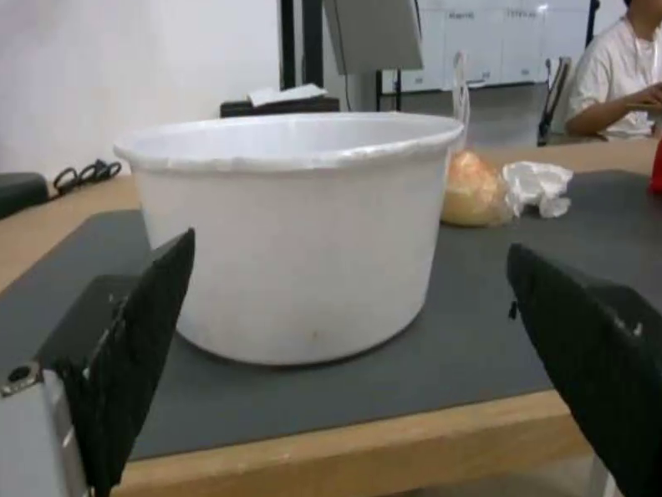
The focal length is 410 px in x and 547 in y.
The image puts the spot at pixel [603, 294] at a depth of 9 cm.
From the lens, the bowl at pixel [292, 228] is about 19 cm away.
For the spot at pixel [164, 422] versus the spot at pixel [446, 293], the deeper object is the spot at pixel [446, 293].
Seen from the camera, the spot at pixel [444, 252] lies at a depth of 38 cm.
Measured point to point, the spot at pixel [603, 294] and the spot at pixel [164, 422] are 19 cm apart.
